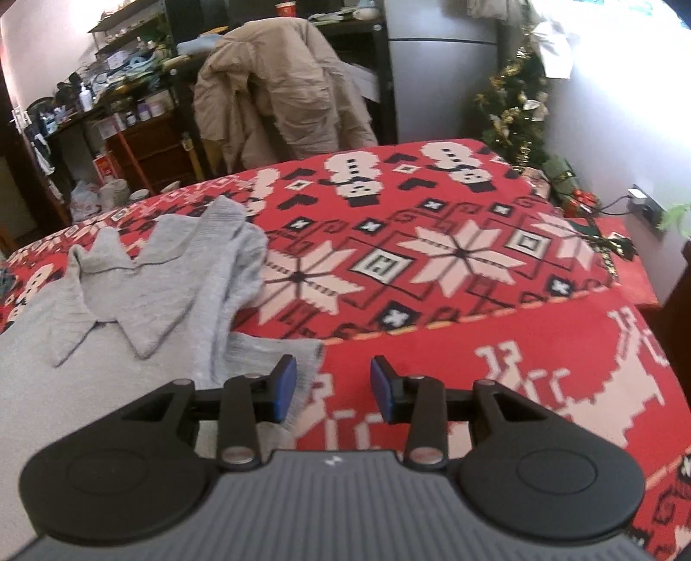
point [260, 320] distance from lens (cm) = 21.4
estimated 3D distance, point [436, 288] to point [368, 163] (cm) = 21.8
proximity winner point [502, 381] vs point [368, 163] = point [502, 381]
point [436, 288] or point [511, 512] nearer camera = point [511, 512]
